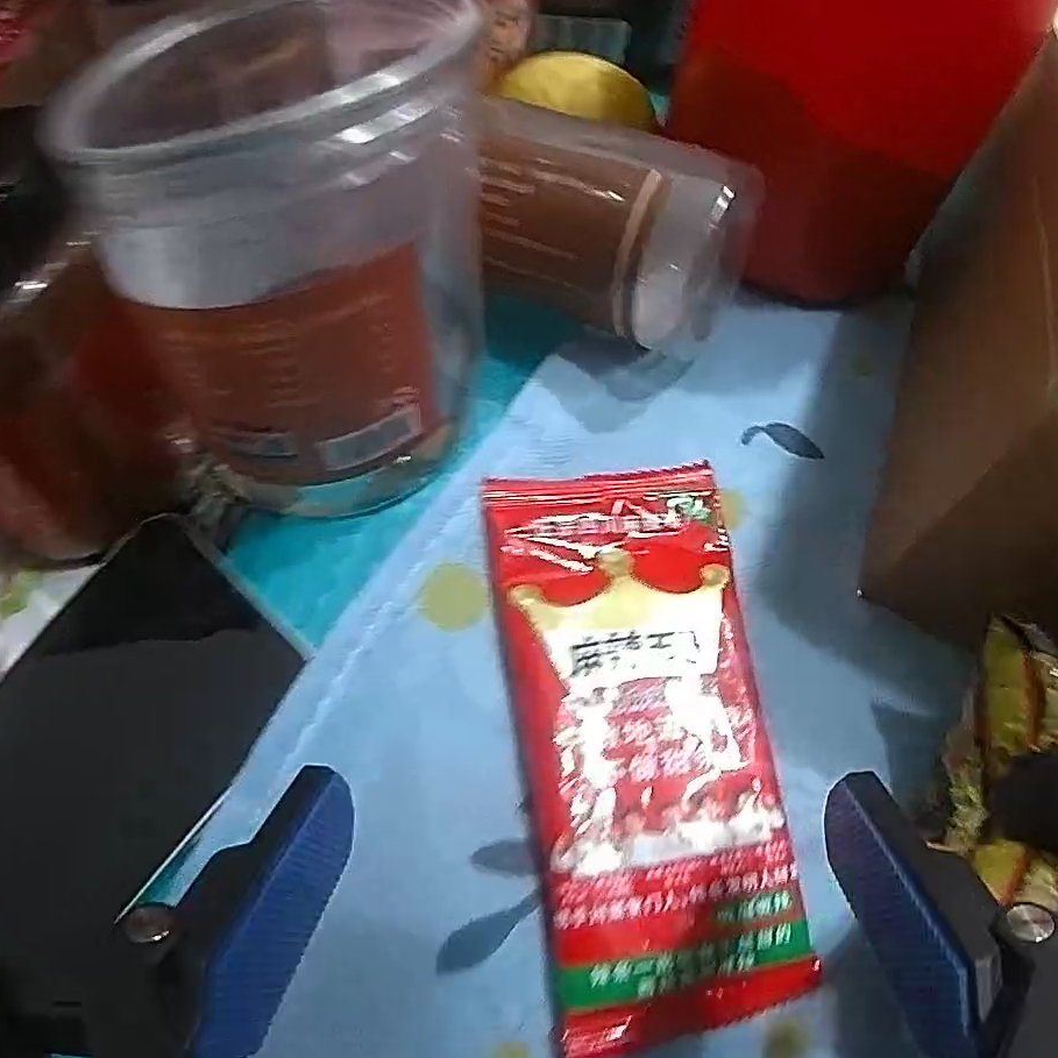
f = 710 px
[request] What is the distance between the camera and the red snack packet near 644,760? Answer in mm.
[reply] 149mm
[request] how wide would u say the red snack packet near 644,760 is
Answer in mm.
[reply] 56mm
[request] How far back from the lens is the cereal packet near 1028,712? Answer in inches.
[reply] 5.3in
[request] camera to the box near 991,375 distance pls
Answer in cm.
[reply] 13.6cm
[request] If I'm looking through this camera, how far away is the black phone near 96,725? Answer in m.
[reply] 0.138m
